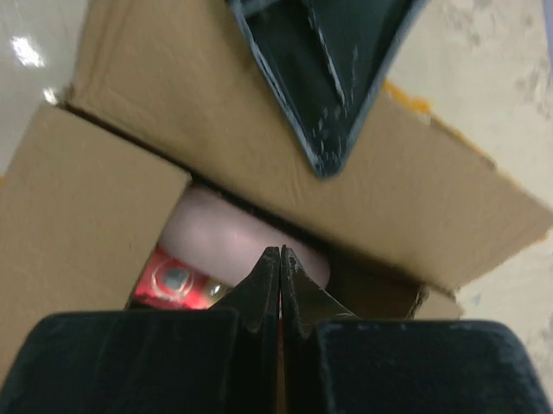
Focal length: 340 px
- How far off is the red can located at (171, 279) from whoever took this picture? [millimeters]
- 321 mm
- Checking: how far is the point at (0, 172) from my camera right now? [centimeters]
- 29.2 cm
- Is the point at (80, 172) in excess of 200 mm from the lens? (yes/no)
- No
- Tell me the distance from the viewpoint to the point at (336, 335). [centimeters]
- 3.3 cm
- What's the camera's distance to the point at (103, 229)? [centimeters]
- 15.2 cm
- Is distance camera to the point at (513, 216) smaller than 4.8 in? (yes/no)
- No
